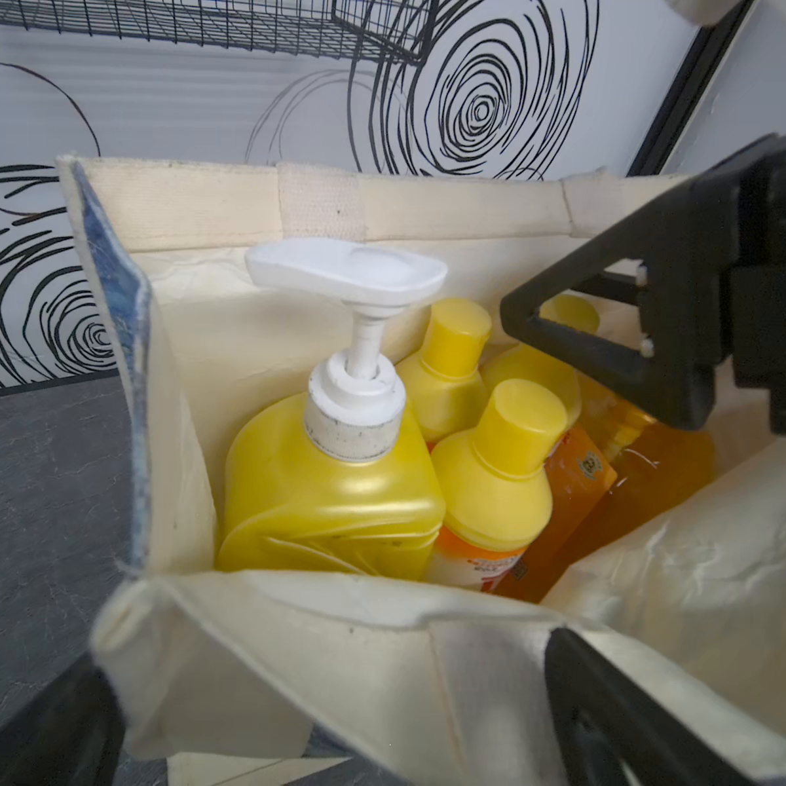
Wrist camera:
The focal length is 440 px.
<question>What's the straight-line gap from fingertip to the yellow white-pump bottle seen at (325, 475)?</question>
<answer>Approx. 6 cm.</answer>
